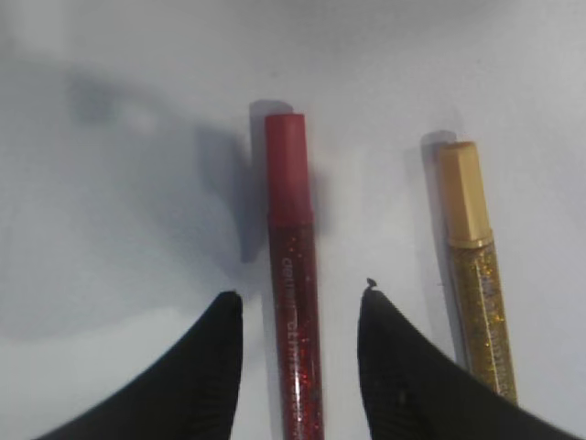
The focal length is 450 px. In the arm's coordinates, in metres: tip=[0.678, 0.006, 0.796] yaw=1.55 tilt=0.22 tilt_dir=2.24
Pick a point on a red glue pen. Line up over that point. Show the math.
Red glue pen: at (291, 240)
Where the gripper would land: (292, 299)
Error right in the image ≈ 0.000 m
Error up in the image ≈ 0.018 m
Image right, in the arm's axes = (cos(yaw), sin(yaw)) = (cos(1.55), sin(1.55)) = (0.021, 1.000)
Image up, in the arm's axes = (-sin(yaw), cos(yaw)) = (-1.000, 0.021)
Move = error right · image right + error up · image up = 0.000 · (0.021, 1.000) + 0.018 · (-1.000, 0.021) = (-0.018, 0.000) m
New position = tip + move = (0.678, 0.006) + (-0.018, 0.000) = (0.660, 0.006) m
Distance to move = √((-0.018)² + 0.000²) = 0.018 m
Lined up to begin with (within 0.02 m)? 0.018 < 0.02, so yes
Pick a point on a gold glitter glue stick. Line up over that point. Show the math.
Gold glitter glue stick: at (474, 268)
Where the gripper would land: (292, 299)
Error right in the image ≈ 0.059 m
Error up in the image ≈ 0.006 m
Image right, in the arm's axes = (cos(yaw), sin(yaw)) = (cos(1.55), sin(1.55)) = (0.021, 1.000)
Image up, in the arm's axes = (-sin(yaw), cos(yaw)) = (-1.000, 0.021)
Move = error right · image right + error up · image up = 0.059 · (0.021, 1.000) + 0.006 · (-1.000, 0.021) = (-0.005, 0.059) m
New position = tip + move = (0.678, 0.006) + (-0.005, 0.059) = (0.673, 0.065) m
Distance to move = √((-0.005)² + 0.059²) = 0.059 m
Lined up to begin with (within 0.02 m)? 0.059 ≥ 0.02, so no
